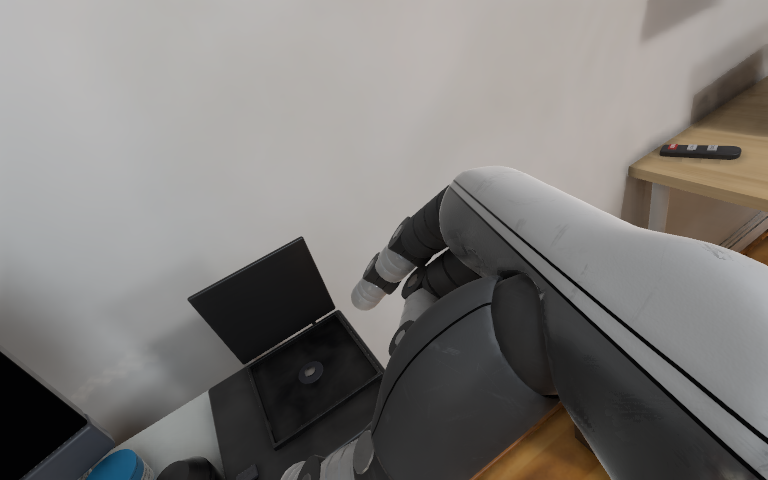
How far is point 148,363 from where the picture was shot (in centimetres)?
62.7

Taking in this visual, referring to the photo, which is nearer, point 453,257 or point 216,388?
point 453,257

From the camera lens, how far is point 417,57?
64.9 cm

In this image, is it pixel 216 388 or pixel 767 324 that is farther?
pixel 216 388

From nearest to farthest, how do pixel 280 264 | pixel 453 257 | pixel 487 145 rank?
pixel 453 257
pixel 280 264
pixel 487 145

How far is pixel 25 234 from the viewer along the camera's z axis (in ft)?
1.607

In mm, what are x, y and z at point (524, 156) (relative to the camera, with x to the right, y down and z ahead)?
(299, -178, 852)

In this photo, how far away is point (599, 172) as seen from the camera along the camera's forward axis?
1001mm

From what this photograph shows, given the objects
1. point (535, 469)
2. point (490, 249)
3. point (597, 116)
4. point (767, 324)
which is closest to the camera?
point (767, 324)

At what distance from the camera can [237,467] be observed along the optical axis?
41.7 cm

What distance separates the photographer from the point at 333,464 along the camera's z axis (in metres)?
0.145

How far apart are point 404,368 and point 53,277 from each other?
1.962ft

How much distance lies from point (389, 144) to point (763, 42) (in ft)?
4.031

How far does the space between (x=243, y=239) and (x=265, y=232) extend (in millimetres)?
35

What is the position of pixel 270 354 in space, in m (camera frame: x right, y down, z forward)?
(-0.150, 0.151, 0.529)

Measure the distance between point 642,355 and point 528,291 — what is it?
0.101 ft

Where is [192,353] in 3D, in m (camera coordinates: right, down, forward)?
(-0.314, 0.186, 0.656)

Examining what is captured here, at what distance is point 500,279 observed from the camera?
0.116 m

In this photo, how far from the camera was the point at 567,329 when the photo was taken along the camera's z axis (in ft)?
0.279

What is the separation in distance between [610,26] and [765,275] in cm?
96.7

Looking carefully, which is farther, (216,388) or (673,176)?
(673,176)

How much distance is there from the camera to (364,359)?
48.4 centimetres

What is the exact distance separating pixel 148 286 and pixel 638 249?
25.20 inches
